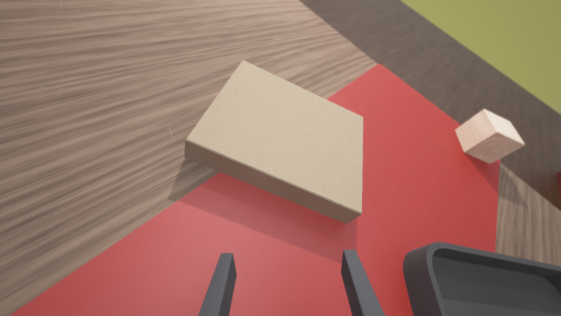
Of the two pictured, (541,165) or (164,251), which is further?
(541,165)

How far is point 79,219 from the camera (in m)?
0.122

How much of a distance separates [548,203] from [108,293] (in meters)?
0.462

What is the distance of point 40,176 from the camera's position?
0.415 ft

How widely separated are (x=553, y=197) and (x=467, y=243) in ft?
7.926

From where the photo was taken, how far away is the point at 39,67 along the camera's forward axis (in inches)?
6.42

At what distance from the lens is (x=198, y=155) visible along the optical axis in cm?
15.5

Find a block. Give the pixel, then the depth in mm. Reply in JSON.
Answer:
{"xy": [488, 137], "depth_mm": 274}

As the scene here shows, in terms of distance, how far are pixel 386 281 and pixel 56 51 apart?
0.947 feet

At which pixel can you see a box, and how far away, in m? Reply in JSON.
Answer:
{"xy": [283, 142], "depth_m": 0.172}

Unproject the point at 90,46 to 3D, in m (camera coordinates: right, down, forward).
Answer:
(-0.152, -0.089, 0.189)

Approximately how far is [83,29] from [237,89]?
0.140 m

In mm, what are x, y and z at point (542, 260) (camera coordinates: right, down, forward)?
(257, 100, 232)

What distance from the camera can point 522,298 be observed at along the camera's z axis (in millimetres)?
190

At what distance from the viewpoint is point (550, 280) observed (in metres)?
0.211

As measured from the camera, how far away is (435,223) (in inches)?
8.21

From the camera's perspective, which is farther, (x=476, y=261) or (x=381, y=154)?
(x=381, y=154)

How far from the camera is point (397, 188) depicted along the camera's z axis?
21.8 cm
